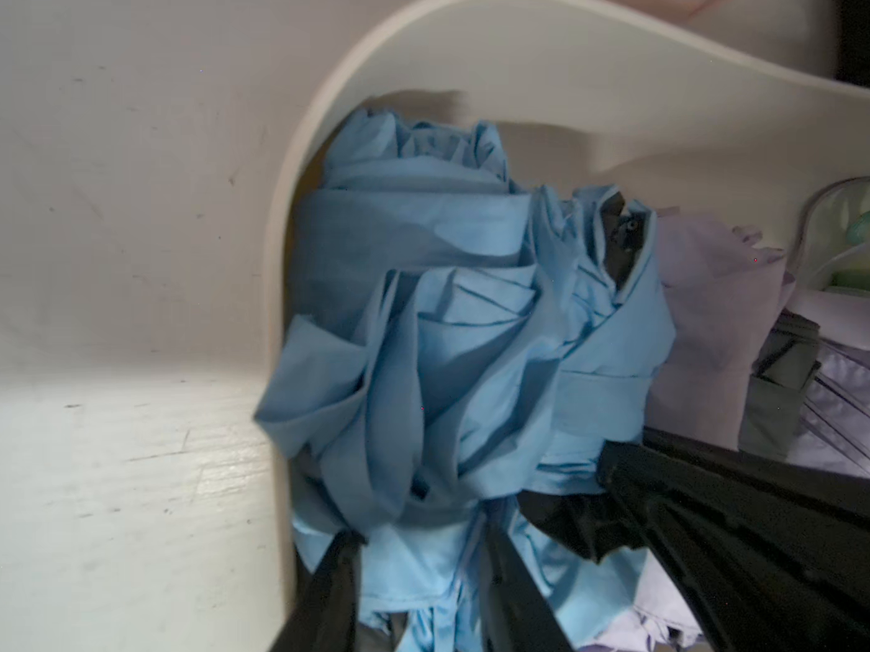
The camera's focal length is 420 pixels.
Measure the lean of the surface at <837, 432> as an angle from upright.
37 deg
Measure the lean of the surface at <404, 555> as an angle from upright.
75 deg
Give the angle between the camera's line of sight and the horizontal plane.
63 deg
